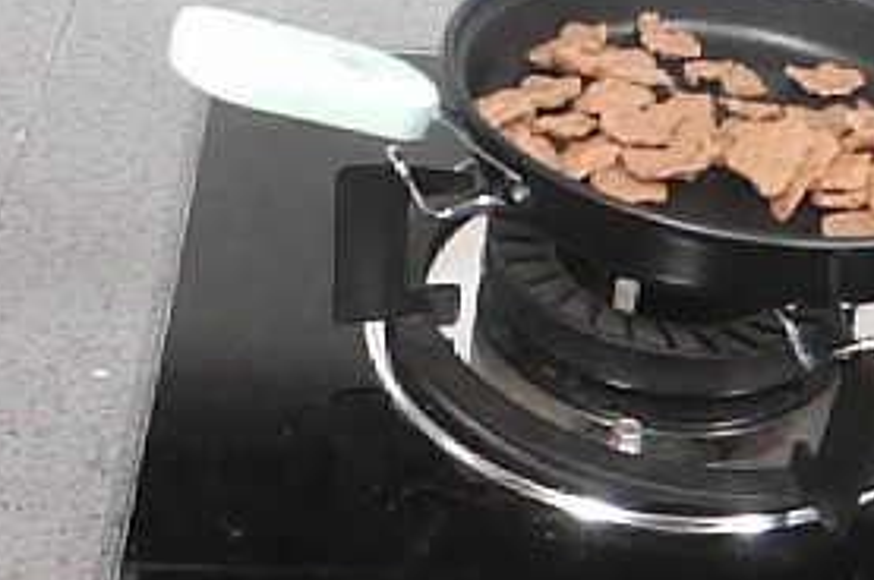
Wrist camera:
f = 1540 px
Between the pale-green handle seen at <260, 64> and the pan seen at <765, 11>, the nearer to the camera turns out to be the pale-green handle.
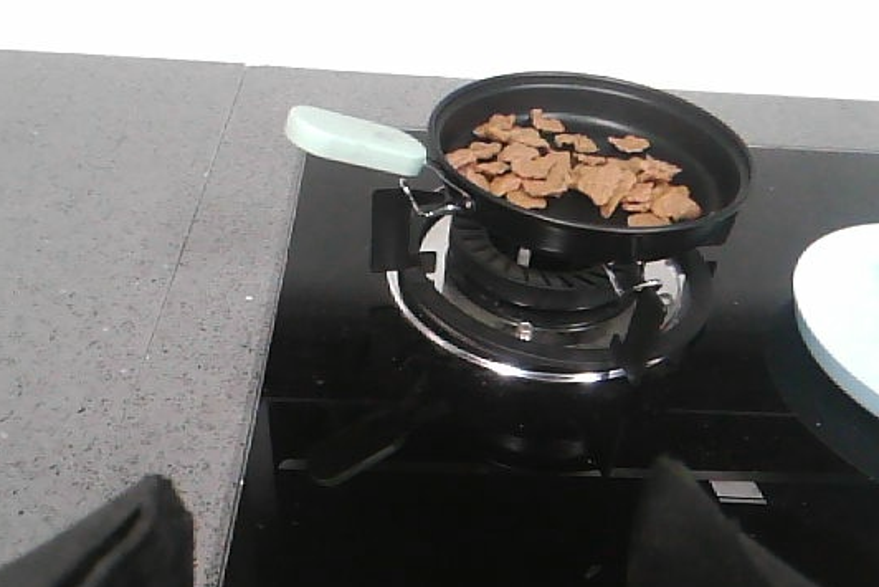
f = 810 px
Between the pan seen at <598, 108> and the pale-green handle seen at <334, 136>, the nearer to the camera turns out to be the pale-green handle.
